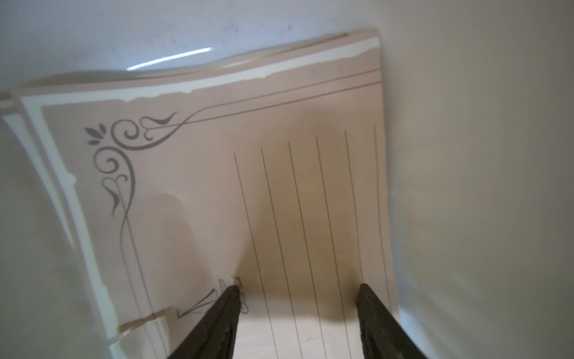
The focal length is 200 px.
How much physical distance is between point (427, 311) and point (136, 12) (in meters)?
0.170

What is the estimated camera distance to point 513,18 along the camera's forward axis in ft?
0.274

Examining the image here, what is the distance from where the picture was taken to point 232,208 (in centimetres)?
8.4

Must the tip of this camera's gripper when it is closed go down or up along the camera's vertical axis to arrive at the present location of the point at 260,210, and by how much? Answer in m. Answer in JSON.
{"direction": "up", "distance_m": 0.039}

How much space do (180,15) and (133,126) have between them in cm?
4.2

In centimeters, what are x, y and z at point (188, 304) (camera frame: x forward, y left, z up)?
(8.8, 4.6, -5.0)

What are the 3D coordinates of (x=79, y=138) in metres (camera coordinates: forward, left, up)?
(0.076, 0.080, 0.015)

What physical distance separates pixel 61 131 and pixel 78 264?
1.92 inches

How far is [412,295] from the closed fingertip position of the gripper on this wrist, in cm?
5.6

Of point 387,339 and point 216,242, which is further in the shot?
point 216,242

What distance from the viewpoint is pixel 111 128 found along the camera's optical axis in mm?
76

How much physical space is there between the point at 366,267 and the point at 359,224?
1.9cm

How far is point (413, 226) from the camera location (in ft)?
0.302

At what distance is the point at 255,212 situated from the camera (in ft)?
0.279

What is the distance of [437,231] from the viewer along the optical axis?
93mm

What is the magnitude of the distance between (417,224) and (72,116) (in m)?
0.145

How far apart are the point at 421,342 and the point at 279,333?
71mm

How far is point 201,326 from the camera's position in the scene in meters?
0.069

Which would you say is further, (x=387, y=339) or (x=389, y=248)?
(x=389, y=248)

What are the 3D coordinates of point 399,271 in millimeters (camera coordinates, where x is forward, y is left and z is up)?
(94, -50, -40)

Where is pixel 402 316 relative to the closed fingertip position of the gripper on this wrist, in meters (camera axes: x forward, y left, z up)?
(0.002, -0.052, -0.011)

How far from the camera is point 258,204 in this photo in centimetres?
8.5

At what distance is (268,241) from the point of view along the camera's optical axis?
87 mm

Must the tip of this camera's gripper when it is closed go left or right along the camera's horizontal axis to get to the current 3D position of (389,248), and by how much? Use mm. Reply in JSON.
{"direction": "right", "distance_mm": 43}
